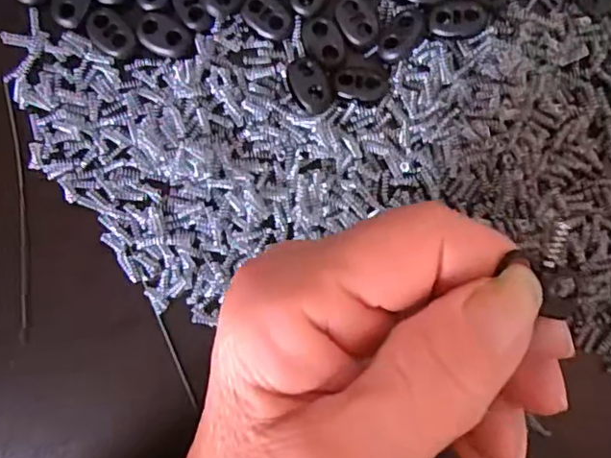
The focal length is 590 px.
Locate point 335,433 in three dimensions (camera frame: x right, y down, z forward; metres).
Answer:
(0.006, 0.039, 0.116)

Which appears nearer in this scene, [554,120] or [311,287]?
[311,287]

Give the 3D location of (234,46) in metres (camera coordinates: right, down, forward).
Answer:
(-0.028, -0.071, 0.226)

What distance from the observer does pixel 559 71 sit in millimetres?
220

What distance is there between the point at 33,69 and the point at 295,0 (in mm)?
107

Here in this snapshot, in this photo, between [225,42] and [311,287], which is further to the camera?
[225,42]

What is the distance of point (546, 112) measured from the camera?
0.712 ft

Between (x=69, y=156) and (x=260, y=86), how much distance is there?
0.080 m

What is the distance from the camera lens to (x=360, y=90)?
22.0cm

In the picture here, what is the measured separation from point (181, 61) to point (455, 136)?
0.359ft

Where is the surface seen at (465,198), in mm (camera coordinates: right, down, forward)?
(61, -12, 224)

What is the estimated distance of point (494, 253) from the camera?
0.132 metres

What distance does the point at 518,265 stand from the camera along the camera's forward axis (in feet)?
0.430

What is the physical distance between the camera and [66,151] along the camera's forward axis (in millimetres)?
231

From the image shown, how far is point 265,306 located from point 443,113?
125 millimetres

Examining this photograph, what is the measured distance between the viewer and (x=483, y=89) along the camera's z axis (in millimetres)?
219

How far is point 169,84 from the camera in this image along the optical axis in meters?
0.227

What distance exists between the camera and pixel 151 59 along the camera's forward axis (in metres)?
0.228

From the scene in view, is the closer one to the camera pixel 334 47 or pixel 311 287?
pixel 311 287
